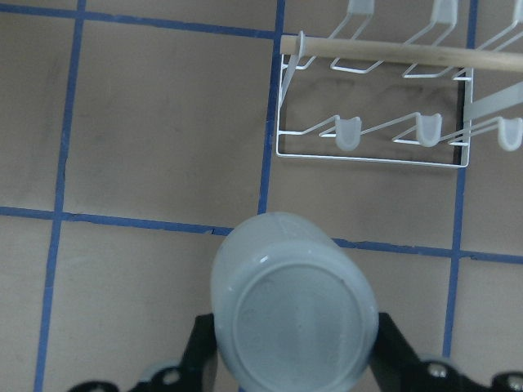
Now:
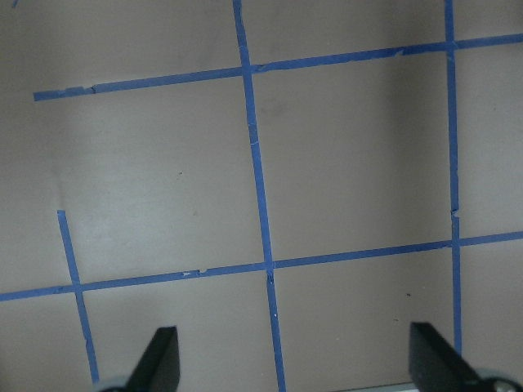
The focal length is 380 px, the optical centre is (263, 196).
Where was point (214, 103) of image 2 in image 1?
[18, 239]
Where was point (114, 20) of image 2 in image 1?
out of view
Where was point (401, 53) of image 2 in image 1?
[211, 232]
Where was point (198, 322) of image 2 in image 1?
out of view
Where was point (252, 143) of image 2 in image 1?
[47, 286]
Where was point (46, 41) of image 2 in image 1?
out of view
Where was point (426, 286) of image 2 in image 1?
out of view
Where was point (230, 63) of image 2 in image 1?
[43, 205]
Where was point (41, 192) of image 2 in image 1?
out of view
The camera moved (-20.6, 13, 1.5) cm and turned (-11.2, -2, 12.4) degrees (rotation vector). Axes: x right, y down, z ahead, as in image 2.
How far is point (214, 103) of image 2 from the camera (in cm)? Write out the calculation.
In image 1: (18, 239)
Lens distortion: small
Without the rotation = (18, 239) rotated by (11.2, 2, -12.4) degrees = (46, 213)
Shift in x = 46 - 214 = -168 px
Pixels from centre = 46 - 263 = -217 px
Depth = (focal length * move right - pixels from centre * move ahead) / shift = (380 * (-20.6) - (-217) * 1.5) / (-168) = (-7828 - (-325.5)) / (-168) = -7502.5 / (-168) = 44.7 cm
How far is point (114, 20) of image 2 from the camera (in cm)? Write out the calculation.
In image 1: out of view, so can't triangulate
Estimated depth ~ 42.7 cm
